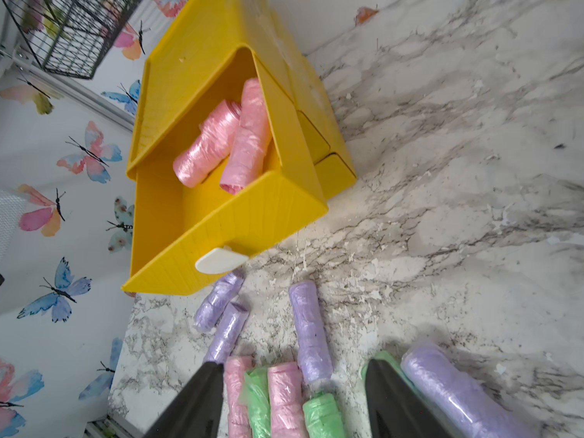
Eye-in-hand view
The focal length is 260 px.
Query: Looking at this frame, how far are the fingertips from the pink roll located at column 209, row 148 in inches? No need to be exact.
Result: The gap is 9 inches.
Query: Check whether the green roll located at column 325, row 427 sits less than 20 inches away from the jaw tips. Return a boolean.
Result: true
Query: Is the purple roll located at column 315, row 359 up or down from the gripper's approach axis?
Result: Move down.
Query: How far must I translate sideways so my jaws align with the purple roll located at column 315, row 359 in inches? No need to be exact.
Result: Around 1 inch to the right.
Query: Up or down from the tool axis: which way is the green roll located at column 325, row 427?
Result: You'd move down.
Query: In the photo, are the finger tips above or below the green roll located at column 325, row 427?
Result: In the photo, the finger tips are above the green roll located at column 325, row 427.
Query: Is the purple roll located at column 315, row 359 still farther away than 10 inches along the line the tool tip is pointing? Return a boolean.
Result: false
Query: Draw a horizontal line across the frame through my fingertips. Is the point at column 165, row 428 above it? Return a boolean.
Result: False.
